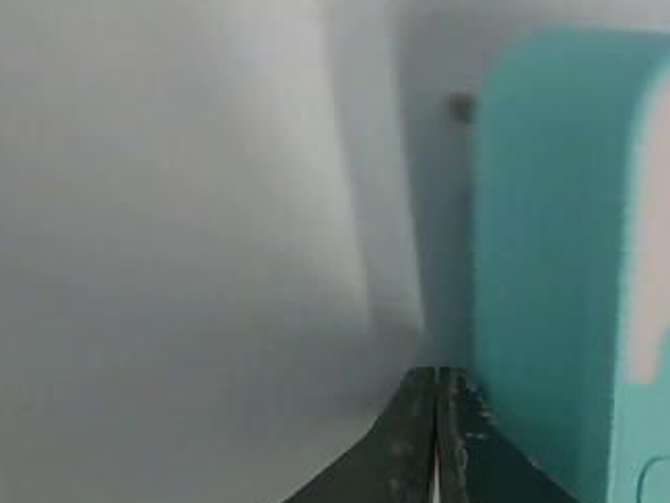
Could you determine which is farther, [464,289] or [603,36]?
[464,289]

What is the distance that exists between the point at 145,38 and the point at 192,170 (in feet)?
0.064

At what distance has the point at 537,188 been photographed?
0.122 meters

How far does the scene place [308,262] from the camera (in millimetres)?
134

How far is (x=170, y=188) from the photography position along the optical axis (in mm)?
123

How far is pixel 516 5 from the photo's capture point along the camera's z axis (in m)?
0.147

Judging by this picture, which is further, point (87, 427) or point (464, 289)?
point (464, 289)

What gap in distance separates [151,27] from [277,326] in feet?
0.159

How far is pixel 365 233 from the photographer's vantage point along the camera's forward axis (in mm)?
138

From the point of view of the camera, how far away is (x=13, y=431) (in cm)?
11.7

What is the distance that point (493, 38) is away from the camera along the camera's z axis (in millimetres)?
146

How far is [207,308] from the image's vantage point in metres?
0.127

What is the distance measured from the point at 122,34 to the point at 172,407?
55mm

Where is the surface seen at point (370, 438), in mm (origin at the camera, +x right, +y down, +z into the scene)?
(5, 24, 104)

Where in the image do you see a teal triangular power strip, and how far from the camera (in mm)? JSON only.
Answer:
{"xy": [598, 308], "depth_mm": 116}

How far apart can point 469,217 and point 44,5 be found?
0.076 meters

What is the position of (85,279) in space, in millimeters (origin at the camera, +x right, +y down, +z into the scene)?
(-35, 4, 119)
